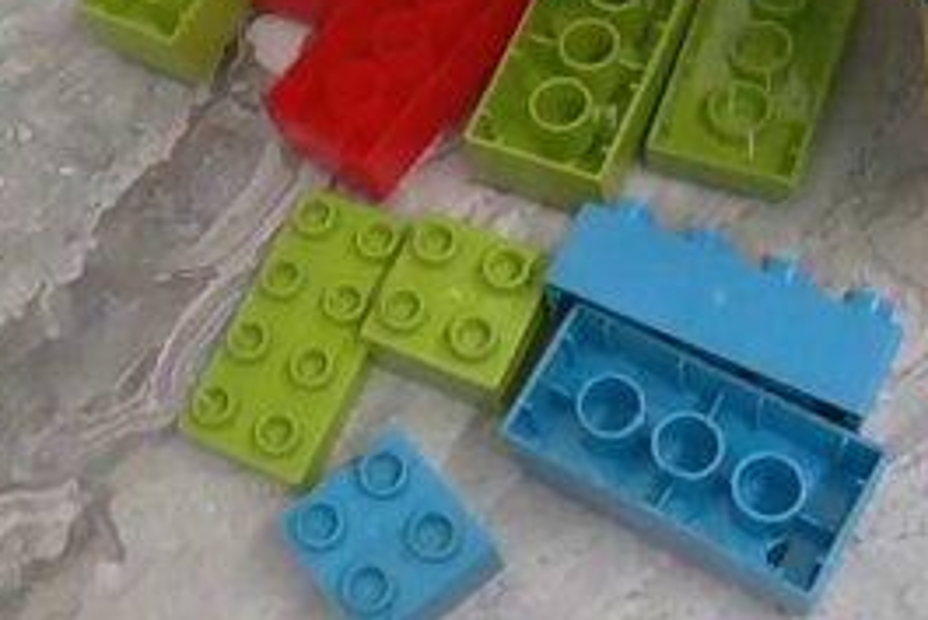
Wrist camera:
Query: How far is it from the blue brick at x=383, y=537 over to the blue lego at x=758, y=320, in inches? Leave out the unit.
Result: 3.2
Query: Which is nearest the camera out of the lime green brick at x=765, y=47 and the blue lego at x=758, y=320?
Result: blue lego
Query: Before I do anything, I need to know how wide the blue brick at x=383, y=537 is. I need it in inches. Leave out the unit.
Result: 1.2
